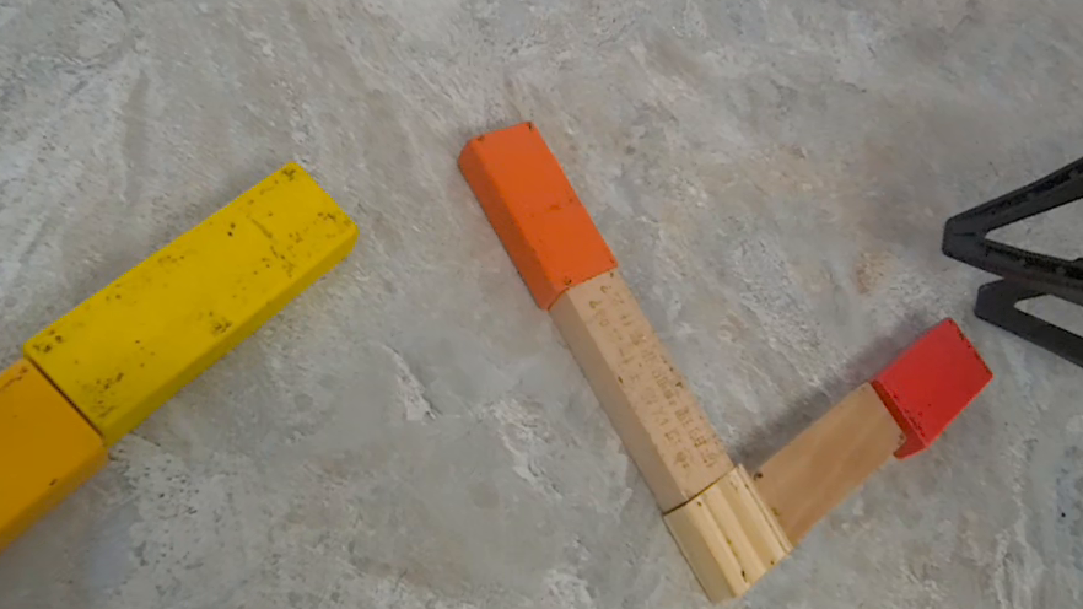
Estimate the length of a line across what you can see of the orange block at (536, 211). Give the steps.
Physical size ≈ 5.8 cm
Edges: (491, 132), (577, 283)
Size in pixels = √((577 - 491)² + (283 - 132)²) = 174 px
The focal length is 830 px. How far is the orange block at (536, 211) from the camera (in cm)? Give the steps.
Depth = focal length · physical size / size in pixels = 830 · 5.8 / 174 = 27.7 cm
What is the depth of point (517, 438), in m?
0.261
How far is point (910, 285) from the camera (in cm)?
37.1
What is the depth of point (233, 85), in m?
0.273
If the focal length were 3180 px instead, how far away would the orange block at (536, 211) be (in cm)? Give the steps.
Depth = focal length · physical size / size in pixels = 3180 · 5.8 / 174 = 106.0 cm
